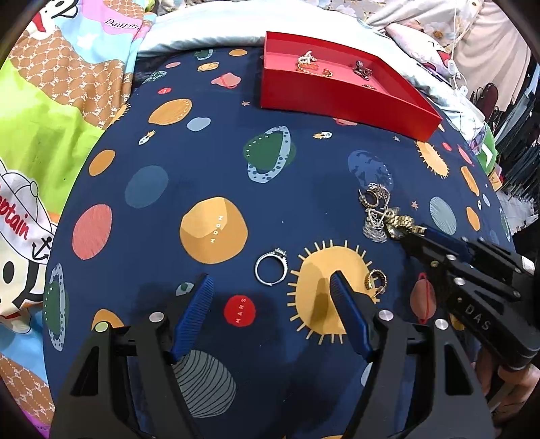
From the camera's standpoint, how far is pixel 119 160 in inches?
6.14

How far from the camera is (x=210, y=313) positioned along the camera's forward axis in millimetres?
111

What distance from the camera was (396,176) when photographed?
0.183 meters

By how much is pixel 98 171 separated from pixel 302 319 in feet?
0.718

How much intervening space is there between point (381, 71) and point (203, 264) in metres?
0.449

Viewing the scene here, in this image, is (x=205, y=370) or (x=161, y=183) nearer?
(x=205, y=370)

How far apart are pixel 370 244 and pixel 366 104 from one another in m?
0.156

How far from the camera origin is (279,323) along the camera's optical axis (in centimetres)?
11.3

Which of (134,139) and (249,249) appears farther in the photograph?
(134,139)

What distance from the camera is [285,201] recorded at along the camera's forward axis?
153 mm

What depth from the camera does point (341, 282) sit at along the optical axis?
10.1 centimetres

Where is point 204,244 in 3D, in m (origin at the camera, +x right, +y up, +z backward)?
(-0.043, -0.016, -0.130)

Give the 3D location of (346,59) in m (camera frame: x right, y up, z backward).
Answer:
(0.157, 0.329, -0.311)

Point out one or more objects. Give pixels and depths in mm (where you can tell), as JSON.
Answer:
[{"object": "red box", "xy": [338, 98], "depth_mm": 184}, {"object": "gold hoop earring", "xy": [375, 280]}, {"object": "silver ring", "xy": [272, 270]}, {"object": "watch", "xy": [403, 225], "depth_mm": 143}]

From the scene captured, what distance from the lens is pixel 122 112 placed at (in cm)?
19.3

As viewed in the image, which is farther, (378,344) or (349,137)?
(349,137)

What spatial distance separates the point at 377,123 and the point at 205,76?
0.246 metres

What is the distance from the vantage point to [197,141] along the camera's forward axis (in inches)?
6.80
